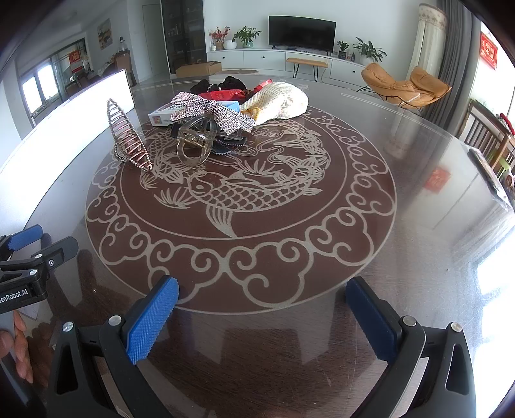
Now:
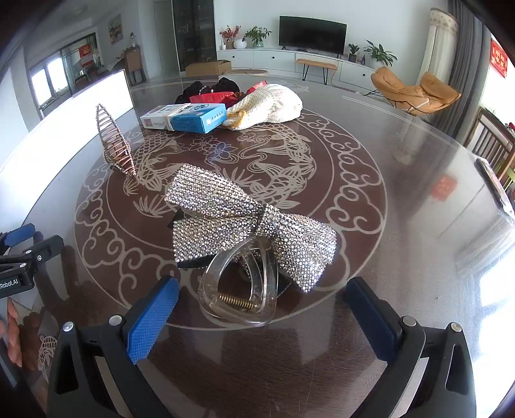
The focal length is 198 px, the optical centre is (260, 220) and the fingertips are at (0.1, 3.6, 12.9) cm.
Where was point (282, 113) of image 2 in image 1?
[291, 110]
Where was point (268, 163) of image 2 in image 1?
[287, 155]
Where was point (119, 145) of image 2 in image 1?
[131, 141]
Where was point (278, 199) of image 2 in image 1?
[302, 187]
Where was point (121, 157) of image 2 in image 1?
[134, 152]
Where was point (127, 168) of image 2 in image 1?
[143, 162]
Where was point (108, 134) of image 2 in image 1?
[120, 129]
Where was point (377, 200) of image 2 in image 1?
[387, 186]
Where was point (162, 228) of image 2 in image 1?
[192, 218]
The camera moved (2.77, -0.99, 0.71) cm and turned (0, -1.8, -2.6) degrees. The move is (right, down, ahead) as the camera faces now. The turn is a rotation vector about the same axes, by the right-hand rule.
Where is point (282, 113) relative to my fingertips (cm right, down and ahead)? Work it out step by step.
Match in image 1: (291, 110)
Lens distortion: too large to triangulate
Estimated depth ≈ 22.0 cm
Right of the camera ≈ 2.7 cm
Down from the camera ≈ -13.3 cm
From the fingertips = (right, down, depth) − fingertips = (2.7, -13.3, 22.0) − (0.1, 3.6, 12.9) = (2.6, -16.9, 9.1) cm
Between the fingers? no
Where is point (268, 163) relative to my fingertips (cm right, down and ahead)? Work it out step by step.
Match in image 1: (287, 155)
Lens distortion: small
Corrected for the turn = (287, 155) rotated by (0, 1.8, 2.6) degrees = (296, 156)
Disparity in x = 296 − 268 = 28 px
Pixels from centre = 296 − 260 = 36 px
Depth = (focal length × move right − pixels from centre × move ahead) ÷ disparity = (198 × 2.77 − 36 × 0.71) ÷ 28 = (548.46 − 25.56) ÷ 28 = 522.9 ÷ 28 = 18.7 cm
Right of the camera ≈ 0.8 cm
Down from the camera ≈ -5.5 cm
From the fingertips = (right, down, depth) − fingertips = (0.8, -5.5, 18.7) − (0.1, 3.6, 12.9) = (0.7, -9.1, 5.8) cm
Between the fingers? no
